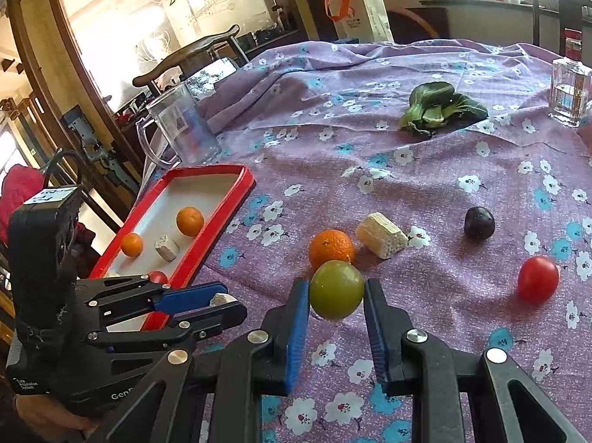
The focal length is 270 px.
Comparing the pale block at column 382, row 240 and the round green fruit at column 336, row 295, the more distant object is the pale block.
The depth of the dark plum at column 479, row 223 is 0.187 m.
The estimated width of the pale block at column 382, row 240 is 0.038 m.
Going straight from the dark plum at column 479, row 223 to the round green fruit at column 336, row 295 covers 0.137 m.
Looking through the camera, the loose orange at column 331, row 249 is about 0.198 m away.
